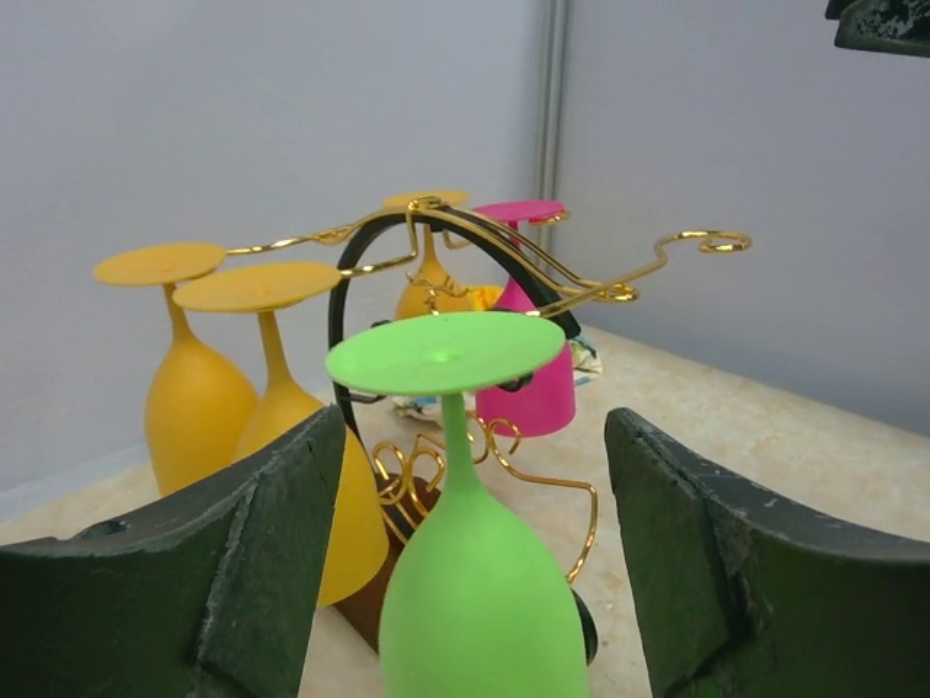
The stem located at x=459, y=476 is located 48 mm from the end effector's fingertips.
